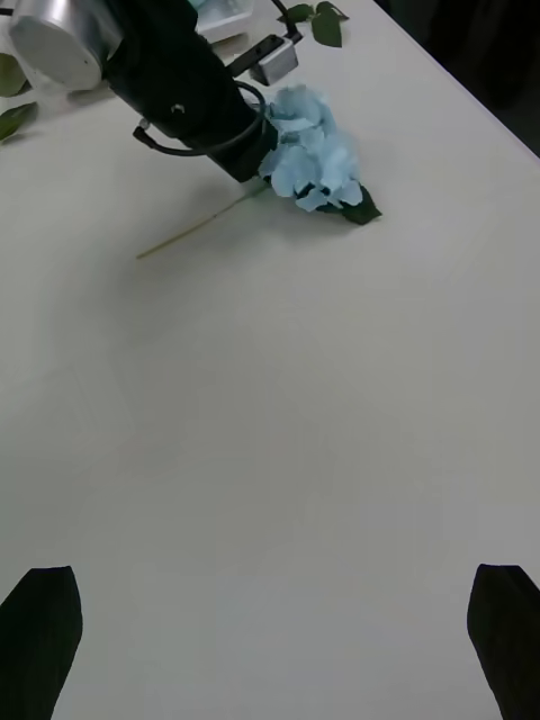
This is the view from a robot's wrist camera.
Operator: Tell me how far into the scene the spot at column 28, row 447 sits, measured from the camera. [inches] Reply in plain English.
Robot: Seen from the camera, the spot at column 28, row 447 lies at a depth of 17.2 in.
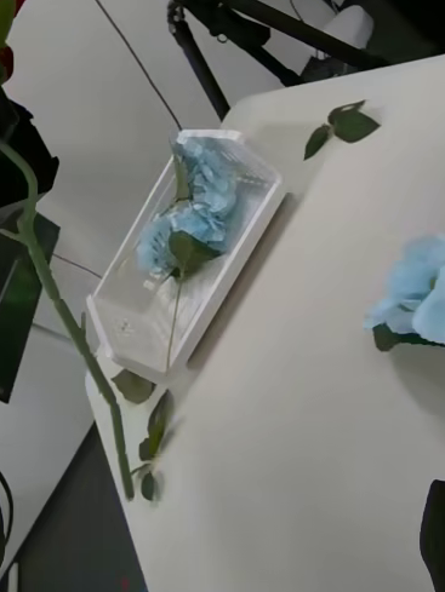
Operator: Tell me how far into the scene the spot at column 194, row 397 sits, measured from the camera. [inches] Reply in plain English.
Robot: Seen from the camera, the spot at column 194, row 397 lies at a depth of 26.4 in.
